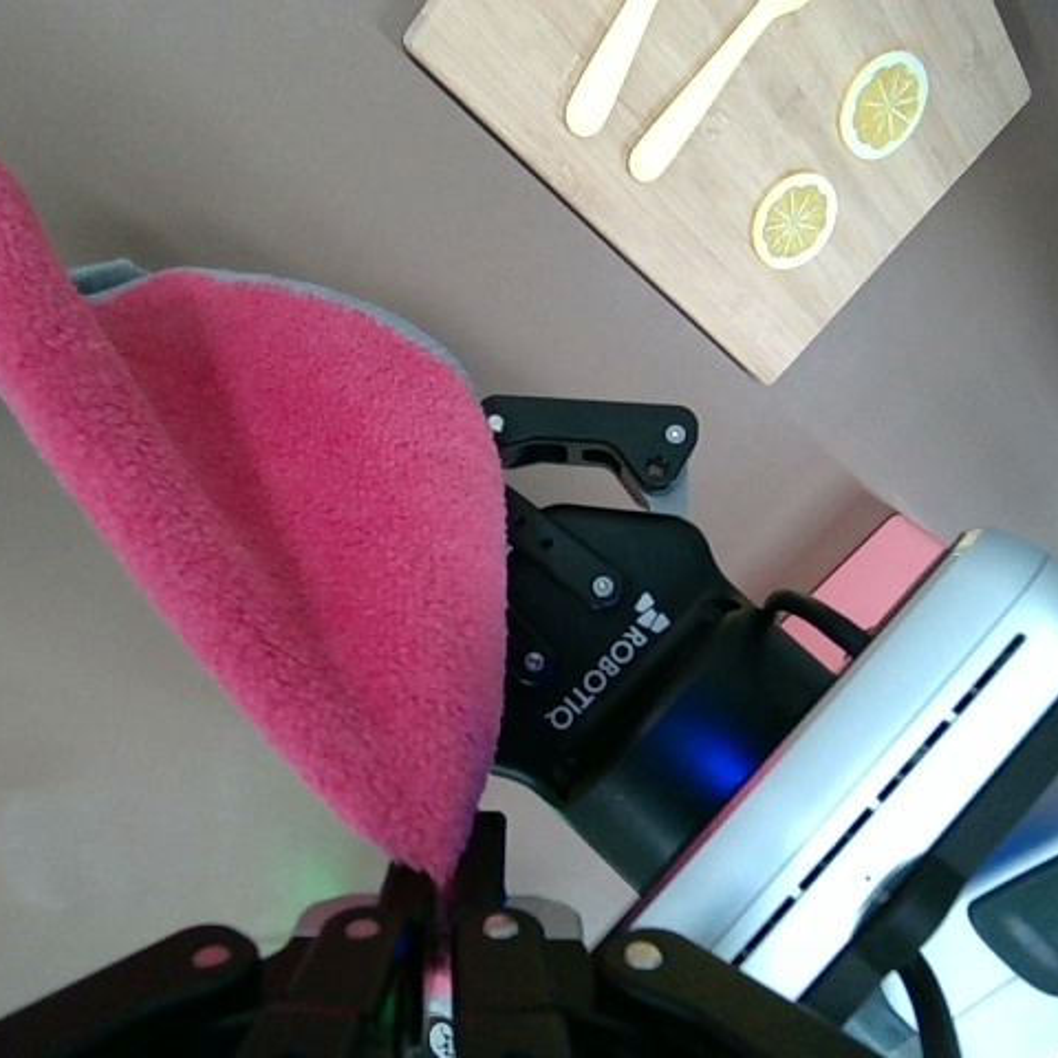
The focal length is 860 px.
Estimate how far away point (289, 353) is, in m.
0.169
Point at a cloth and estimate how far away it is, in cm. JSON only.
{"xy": [281, 510], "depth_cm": 15.8}
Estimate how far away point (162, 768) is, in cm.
62.4
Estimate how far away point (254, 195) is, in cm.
41.7
